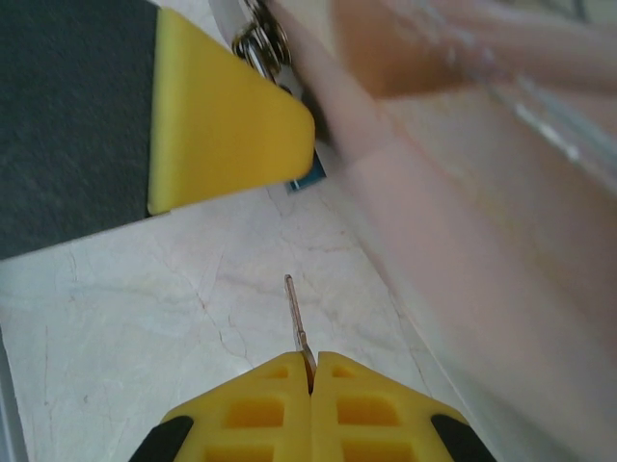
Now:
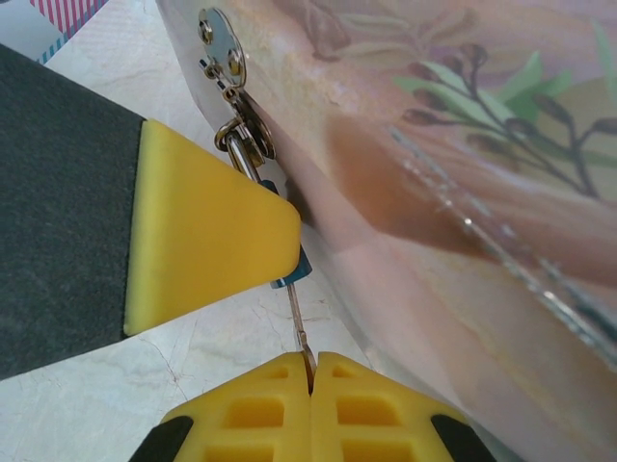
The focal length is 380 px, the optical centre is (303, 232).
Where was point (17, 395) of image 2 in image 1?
[65, 321]
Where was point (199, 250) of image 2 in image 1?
[214, 129]
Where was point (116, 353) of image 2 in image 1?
[149, 284]
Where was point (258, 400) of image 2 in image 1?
moved
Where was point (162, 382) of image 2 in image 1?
[192, 309]
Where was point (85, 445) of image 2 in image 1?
[125, 363]
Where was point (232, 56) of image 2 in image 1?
out of view
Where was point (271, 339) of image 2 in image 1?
[293, 268]
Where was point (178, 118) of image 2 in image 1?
hidden
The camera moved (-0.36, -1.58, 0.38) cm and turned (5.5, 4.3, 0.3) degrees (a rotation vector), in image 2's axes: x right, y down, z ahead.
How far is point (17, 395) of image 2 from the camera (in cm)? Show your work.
Same point in image 1: (65, 321)
Lens distortion: small
Corrected for the turn = (65, 321) rotated by (-5.5, -4.3, -0.3) degrees = (16, 368)
Parallax in y = 368 - 395 = -27 px
Pixels from centre = 368 - 232 = 136 px
Depth = (focal length × move down - pixels from centre × move ahead) / parallax = (380 × (-1.58) - 136 × 0.38) / (-27) = (-600.4 - 51.68) / (-27) = -652.08 / (-27) = 24.2 cm
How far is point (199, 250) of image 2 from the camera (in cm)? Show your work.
Same point in image 1: (214, 129)
Lens distortion: small
Corrected for the turn = (214, 129) rotated by (-5.5, -4.3, -0.3) degrees = (185, 166)
Parallax in y = 166 - 250 = -84 px
Pixels from centre = 166 - 232 = -66 px
Depth = (focal length × move down - pixels from centre × move ahead) / parallax = (380 × (-1.58) - (-66) × 0.38) / (-84) = (-600.4 - (-25.08)) / (-84) = -575.32 / (-84) = 6.8 cm
